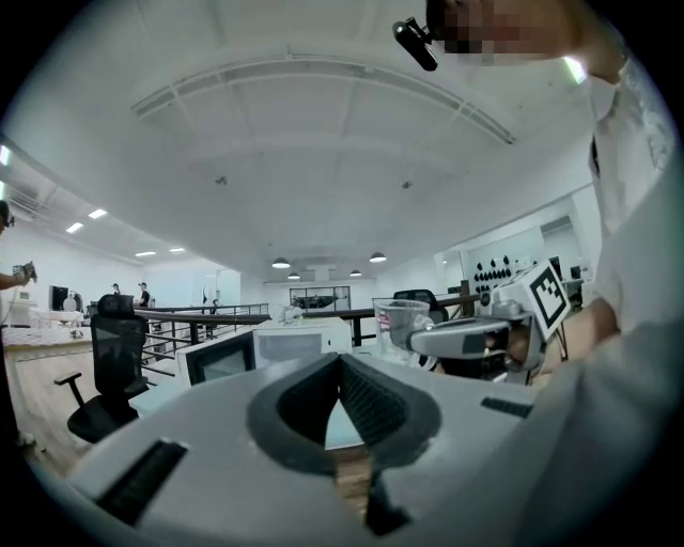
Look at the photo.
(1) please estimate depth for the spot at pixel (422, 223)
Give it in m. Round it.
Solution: 4.3m
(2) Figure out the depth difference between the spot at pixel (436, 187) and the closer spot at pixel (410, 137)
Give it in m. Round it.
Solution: 1.2m
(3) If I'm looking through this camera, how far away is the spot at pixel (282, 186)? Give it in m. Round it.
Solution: 3.1m
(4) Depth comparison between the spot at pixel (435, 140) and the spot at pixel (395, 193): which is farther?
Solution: the spot at pixel (395, 193)
